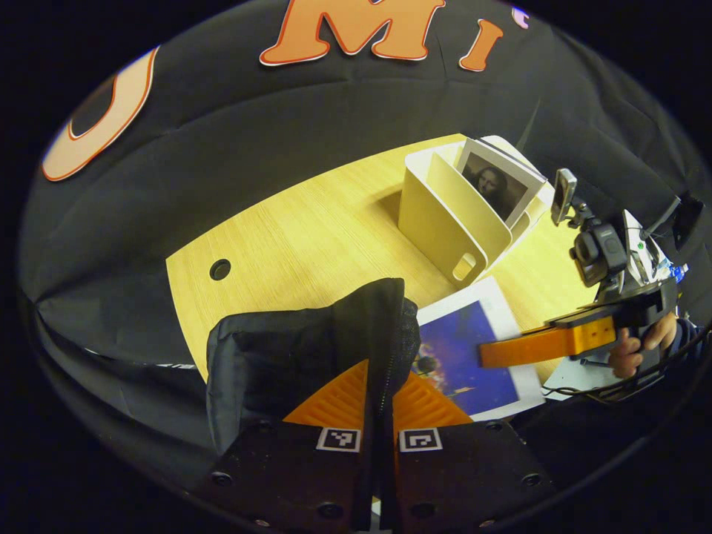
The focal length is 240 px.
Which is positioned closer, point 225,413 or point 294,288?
point 225,413

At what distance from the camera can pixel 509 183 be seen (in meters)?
0.335

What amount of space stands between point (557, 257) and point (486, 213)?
34.9 cm

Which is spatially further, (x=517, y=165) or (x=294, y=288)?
(x=294, y=288)

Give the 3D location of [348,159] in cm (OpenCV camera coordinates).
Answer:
(-2.5, -35.8, 62.9)

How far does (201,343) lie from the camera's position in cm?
39.0

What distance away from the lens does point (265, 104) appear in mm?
336

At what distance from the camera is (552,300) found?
0.417 meters

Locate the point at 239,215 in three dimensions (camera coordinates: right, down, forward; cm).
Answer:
(-31.7, -15.8, 57.3)

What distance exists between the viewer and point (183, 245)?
52.4cm

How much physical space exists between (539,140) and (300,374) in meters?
1.407

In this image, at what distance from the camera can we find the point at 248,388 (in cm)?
29.0

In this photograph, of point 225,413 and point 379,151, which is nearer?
point 225,413

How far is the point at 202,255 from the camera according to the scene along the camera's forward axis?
1.673 feet

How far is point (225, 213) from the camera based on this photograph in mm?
545

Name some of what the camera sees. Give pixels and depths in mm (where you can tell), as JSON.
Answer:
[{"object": "black schoolbag", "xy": [283, 357], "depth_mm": 329}, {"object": "cream bookshelf", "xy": [443, 222], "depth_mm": 374}, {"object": "table", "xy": [297, 236], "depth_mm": 528}, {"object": "portrait cover", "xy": [495, 185], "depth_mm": 366}, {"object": "book", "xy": [466, 357]}]

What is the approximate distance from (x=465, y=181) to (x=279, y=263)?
1.363ft

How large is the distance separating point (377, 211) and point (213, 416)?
1.930 ft
